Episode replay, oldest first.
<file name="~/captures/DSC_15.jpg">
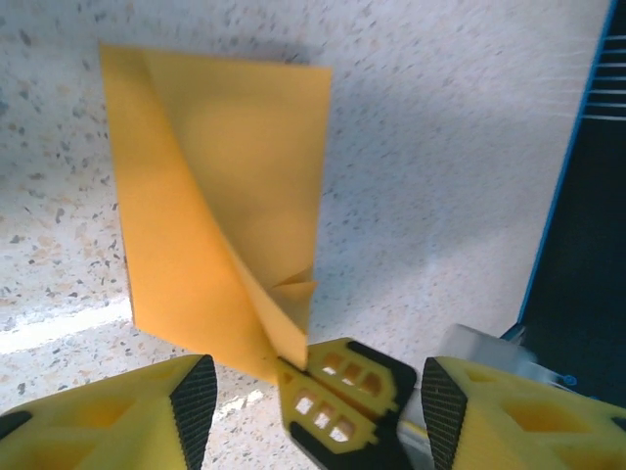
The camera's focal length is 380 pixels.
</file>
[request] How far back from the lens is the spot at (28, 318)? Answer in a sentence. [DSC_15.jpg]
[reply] The distance from the camera to the spot at (28, 318) is 12.6 cm.
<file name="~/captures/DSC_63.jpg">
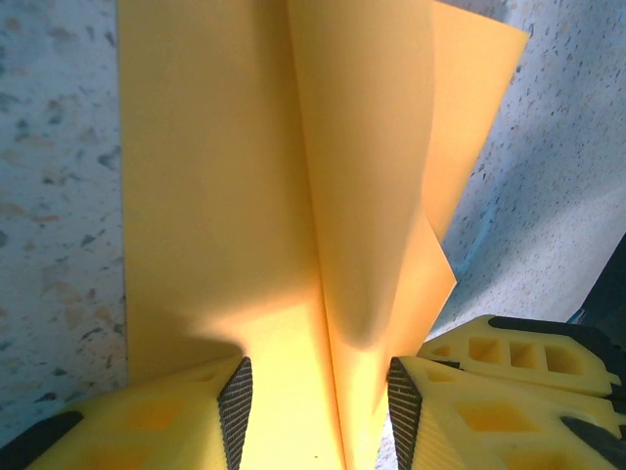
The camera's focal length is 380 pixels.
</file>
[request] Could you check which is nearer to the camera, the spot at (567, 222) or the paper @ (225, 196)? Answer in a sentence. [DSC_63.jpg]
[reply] Of the spot at (567, 222) and the paper @ (225, 196), the lower depth value goes to the paper @ (225, 196).
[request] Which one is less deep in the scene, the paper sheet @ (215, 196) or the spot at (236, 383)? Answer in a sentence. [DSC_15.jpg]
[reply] Of the paper sheet @ (215, 196) and the spot at (236, 383), the one in front from the camera's view is the paper sheet @ (215, 196).
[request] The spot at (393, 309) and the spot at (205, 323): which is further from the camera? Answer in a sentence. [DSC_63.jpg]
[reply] For the spot at (393, 309) versus the spot at (205, 323), the deeper object is the spot at (393, 309).
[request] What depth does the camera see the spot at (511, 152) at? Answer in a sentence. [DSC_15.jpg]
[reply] The estimated depth of the spot at (511, 152) from the camera is 39.6 cm.
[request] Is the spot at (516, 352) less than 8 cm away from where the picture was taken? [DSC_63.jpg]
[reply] no
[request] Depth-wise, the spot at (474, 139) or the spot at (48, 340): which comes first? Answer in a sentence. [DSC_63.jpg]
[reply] The nearer to the camera, of the spot at (474, 139) and the spot at (48, 340), is the spot at (48, 340).
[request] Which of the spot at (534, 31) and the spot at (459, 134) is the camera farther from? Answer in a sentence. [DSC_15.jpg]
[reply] Between the spot at (534, 31) and the spot at (459, 134), the object deeper in the scene is the spot at (534, 31).
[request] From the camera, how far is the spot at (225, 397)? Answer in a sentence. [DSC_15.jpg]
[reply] The range from the camera to the spot at (225, 397) is 20.2 cm.
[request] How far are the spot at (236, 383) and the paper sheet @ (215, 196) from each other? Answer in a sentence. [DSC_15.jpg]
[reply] The direct distance between the spot at (236, 383) and the paper sheet @ (215, 196) works out to 10.6 cm.
